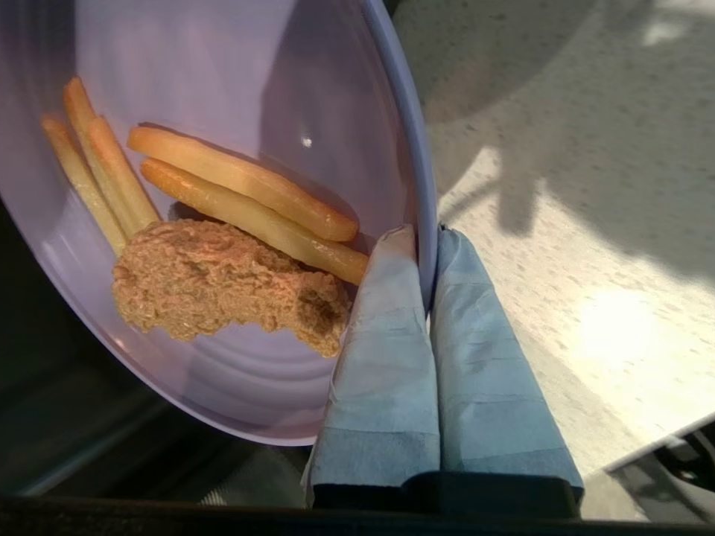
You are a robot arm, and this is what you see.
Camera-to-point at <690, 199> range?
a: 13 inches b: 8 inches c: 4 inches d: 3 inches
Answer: b
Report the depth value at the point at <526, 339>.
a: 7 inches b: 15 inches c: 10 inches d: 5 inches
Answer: c
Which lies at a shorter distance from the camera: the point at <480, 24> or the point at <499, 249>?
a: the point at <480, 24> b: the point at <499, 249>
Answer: a
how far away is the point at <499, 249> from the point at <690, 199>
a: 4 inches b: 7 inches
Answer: a
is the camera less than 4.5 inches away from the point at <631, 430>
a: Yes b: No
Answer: b
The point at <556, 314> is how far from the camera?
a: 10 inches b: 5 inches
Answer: a
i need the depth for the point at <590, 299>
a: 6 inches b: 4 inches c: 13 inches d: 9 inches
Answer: d
